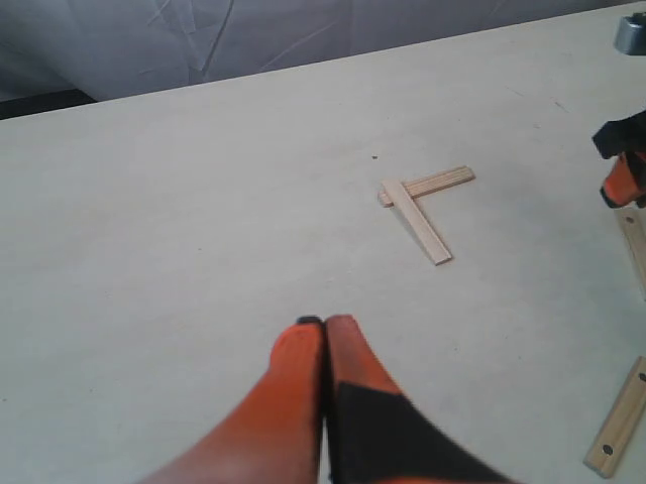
fingertip-to-wooden stick at x=431, y=242 distance	0.392 m
